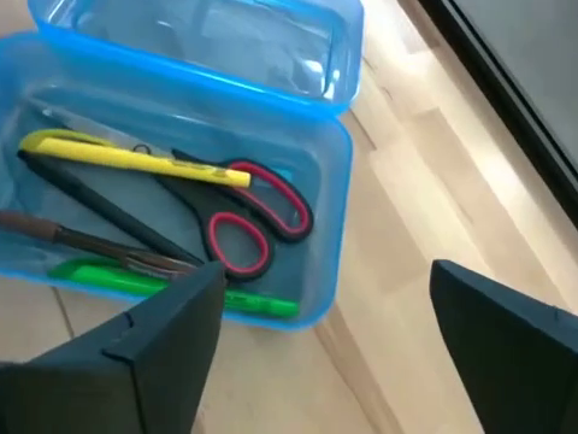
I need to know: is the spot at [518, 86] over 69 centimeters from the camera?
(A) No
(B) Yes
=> A
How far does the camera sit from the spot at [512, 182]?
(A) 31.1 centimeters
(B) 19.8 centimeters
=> A
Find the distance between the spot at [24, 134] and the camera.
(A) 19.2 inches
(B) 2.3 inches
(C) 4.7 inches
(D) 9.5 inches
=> D
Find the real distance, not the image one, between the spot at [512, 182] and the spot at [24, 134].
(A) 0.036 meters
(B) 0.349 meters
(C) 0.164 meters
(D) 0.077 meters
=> B
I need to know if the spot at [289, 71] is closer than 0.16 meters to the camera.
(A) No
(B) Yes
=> A
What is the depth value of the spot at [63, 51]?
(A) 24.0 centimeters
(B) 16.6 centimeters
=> A
